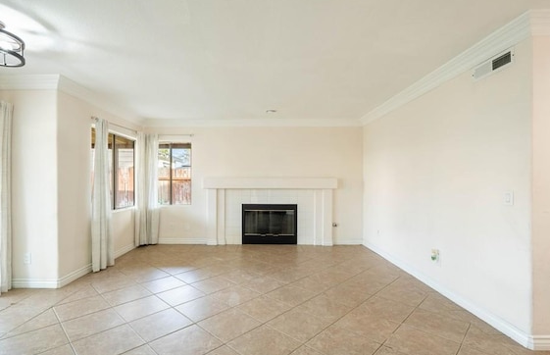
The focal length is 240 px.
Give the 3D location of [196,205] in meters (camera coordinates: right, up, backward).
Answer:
(-1.58, -0.57, -5.00)

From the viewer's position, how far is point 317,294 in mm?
2737

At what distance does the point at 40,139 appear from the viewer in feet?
9.72

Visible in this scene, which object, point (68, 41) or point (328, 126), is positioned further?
point (328, 126)

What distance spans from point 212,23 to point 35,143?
2.69 m

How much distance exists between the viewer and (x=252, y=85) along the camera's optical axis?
10.2 ft

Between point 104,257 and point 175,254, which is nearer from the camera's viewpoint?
point 104,257

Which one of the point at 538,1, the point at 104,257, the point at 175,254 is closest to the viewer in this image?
the point at 538,1

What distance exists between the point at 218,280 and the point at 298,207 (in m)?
2.28

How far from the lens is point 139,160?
470 cm

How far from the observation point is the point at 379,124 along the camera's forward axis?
4148 millimetres

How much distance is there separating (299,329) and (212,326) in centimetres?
77

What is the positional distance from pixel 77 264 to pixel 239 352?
2764 millimetres

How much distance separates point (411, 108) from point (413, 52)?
3.79ft

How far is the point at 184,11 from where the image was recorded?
1.74 m

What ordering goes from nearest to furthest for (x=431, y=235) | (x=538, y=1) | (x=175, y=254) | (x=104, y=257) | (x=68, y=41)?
(x=538, y=1) → (x=68, y=41) → (x=431, y=235) → (x=104, y=257) → (x=175, y=254)

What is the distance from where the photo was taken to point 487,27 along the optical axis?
1884 mm

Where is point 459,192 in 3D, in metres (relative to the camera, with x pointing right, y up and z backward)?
(1.90, -0.16, -2.45)

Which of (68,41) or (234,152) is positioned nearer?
(68,41)

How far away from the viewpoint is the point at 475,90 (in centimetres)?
226

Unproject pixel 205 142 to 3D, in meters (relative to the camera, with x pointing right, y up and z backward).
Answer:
(-1.40, 0.70, -5.00)

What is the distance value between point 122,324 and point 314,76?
123 inches

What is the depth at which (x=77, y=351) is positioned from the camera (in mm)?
1860
